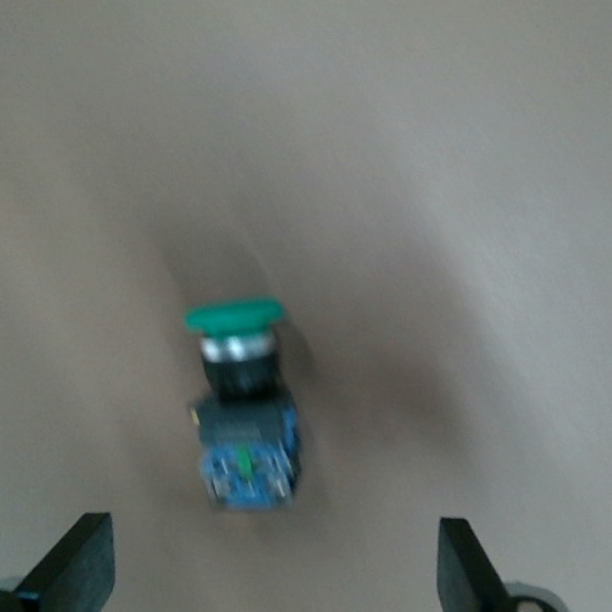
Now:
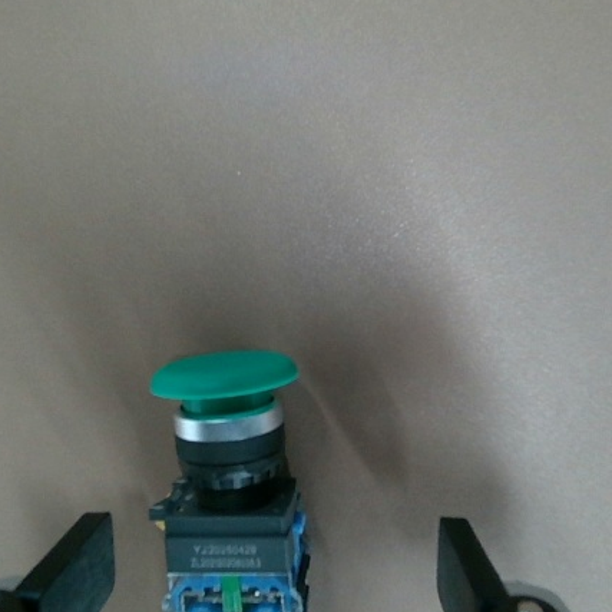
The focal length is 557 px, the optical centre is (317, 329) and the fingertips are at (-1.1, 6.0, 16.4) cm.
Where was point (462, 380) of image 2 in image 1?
[441, 315]
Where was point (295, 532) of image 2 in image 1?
[288, 423]
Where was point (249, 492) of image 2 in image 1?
[254, 395]
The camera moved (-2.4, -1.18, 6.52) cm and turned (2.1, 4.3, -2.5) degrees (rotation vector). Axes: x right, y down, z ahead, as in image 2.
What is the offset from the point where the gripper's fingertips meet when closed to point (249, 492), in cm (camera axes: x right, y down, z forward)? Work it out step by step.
Match in image 1: (254, 395)
Lens distortion: small
With the camera's turn undone = (254, 395) rotated by (-2.1, -4.3, 2.5) degrees = (207, 413)
Parallax in y = 413 - 492 = -79 px
Pixels from centre = 413 - 329 = 84 px
Depth = (focal length * move down - pixels from centre * move ahead) / parallax = (557 * (-1.18) - 84 * 6.52) / (-79) = (-657.26 - 547.68) / (-79) = -1204.94 / (-79) = 15.3 cm
Right of the camera = (x - centre x) * depth / focal length = (249 - 317) * 15.3 / 557 = -1.9 cm
Down from the camera = (y - centre y) * depth / focal length = (492 - 329) * 15.3 / 557 = 4.5 cm
Offset = (right, down, depth) - fingertips = (-1.9, 4.5, 15.3) - (-1.1, 6.0, 16.4) = (-0.8, -1.5, -1.1) cm
Would closing now pinch that exact spot? maybe
